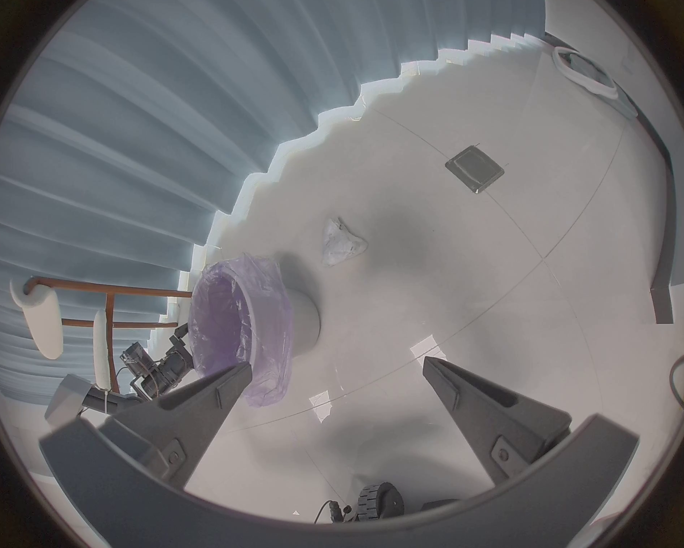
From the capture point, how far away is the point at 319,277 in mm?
494

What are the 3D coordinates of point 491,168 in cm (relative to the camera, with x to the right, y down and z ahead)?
(38.2, -26.7, 35.6)

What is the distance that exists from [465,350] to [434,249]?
9.10 inches

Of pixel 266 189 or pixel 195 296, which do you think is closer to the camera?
pixel 195 296

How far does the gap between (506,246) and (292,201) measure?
611mm

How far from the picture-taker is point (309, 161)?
22.83 inches

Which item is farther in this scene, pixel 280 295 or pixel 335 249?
pixel 335 249

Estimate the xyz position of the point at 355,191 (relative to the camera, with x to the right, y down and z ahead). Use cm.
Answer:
(3.8, -23.0, 49.4)

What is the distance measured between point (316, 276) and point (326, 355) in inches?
8.19

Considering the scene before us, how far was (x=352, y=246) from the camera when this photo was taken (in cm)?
40.0

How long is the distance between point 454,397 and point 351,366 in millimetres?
399

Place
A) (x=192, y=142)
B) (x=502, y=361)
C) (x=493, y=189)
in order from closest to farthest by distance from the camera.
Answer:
(x=502, y=361), (x=493, y=189), (x=192, y=142)

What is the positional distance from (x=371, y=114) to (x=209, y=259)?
34.25 inches

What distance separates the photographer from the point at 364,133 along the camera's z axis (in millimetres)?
515

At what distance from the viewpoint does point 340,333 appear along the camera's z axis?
449mm

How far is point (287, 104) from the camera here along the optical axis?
43.4 centimetres

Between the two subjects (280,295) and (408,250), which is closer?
(280,295)

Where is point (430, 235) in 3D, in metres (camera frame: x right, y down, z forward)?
(0.203, -0.088, 0.402)

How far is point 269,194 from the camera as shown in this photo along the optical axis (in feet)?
2.063

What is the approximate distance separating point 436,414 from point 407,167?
2.011 ft

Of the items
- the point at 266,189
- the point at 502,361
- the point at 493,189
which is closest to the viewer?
the point at 502,361

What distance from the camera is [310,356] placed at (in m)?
0.470

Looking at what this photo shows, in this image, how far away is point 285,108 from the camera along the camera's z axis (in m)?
0.449
